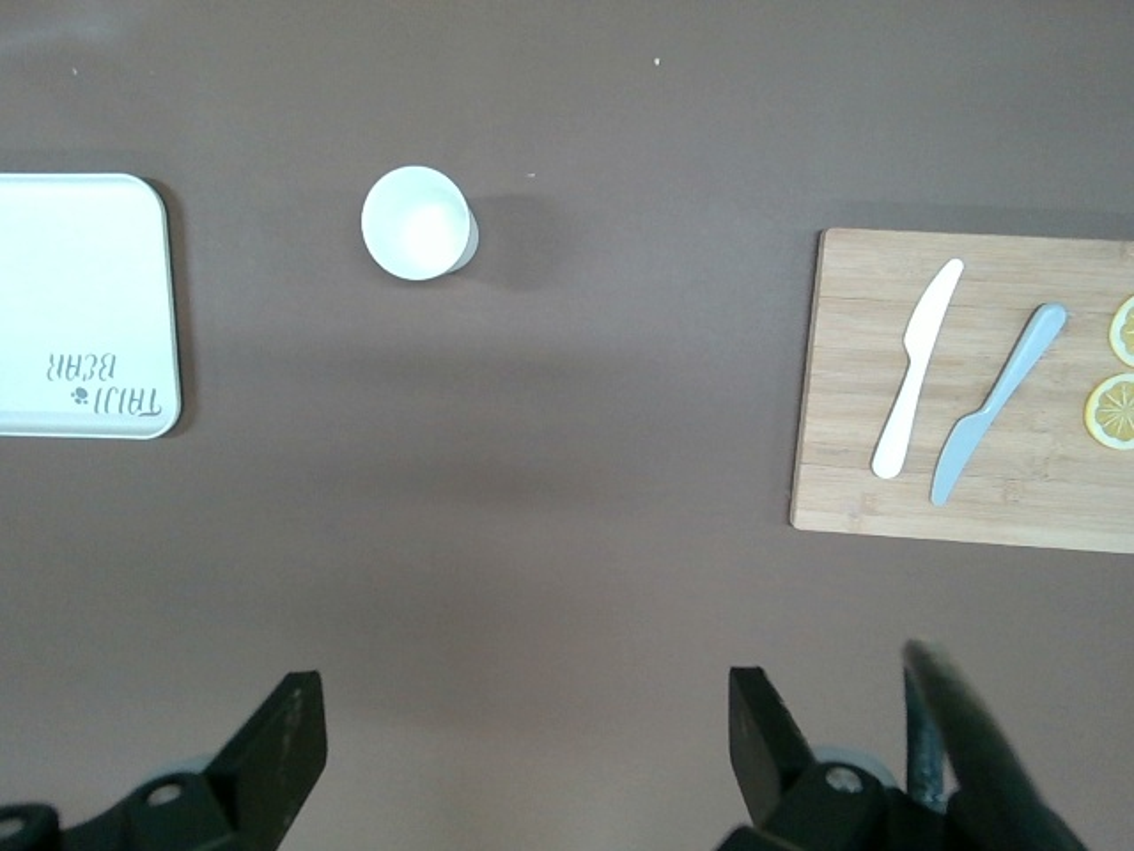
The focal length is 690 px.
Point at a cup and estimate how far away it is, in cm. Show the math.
Location: (419, 226)
Edge pixels: (390, 171), (441, 273)
Apparent span = sqrt((441 - 390)^2 + (273 - 171)^2) = 114 px
Actual span ≈ 7.7 cm
Depth = focal length * actual span / apparent span = 690 * 7.7 / 114 = 46.6 cm
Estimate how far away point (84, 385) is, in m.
0.59
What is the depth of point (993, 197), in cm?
51.2
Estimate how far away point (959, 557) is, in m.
0.56
